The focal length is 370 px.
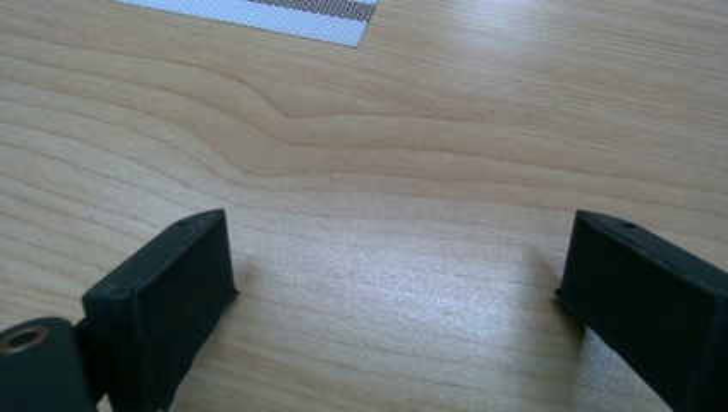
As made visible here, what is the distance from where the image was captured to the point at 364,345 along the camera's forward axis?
3.63 inches

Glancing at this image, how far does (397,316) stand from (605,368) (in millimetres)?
51

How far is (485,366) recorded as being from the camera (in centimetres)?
9.0

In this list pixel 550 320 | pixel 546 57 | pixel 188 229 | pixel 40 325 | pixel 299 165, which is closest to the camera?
pixel 40 325

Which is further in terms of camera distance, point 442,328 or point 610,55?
point 610,55

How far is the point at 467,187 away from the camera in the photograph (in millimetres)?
113

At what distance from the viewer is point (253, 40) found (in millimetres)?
143

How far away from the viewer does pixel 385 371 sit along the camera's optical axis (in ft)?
0.294

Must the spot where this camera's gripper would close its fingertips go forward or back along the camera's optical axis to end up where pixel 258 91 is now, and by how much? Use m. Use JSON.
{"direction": "forward", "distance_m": 0.018}

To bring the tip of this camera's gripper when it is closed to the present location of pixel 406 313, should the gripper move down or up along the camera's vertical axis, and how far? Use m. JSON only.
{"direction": "down", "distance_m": 0.019}

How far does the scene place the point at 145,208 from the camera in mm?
110

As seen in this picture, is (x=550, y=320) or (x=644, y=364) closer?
(x=644, y=364)

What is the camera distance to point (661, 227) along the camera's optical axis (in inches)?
4.20

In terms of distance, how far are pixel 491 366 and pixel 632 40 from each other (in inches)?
5.39

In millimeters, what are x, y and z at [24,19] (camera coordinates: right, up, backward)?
(-136, 75, -150)

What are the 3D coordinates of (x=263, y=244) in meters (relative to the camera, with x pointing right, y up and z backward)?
(-0.028, -0.011, -0.105)

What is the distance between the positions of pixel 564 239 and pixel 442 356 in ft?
0.159

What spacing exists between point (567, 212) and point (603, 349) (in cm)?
3.8

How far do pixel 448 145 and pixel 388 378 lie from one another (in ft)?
0.236

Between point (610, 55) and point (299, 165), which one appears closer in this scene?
point (299, 165)

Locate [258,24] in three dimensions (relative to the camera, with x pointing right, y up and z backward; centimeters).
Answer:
(-4.1, 7.2, -14.7)

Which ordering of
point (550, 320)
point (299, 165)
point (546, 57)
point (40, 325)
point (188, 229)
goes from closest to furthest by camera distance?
1. point (40, 325)
2. point (188, 229)
3. point (550, 320)
4. point (299, 165)
5. point (546, 57)

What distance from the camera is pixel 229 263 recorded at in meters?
0.085

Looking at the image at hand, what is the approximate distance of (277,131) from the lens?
0.123m

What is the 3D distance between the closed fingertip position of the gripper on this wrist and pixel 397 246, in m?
0.009

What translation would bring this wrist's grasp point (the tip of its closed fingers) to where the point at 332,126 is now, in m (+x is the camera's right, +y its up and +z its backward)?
(-0.019, 0.035, -0.011)
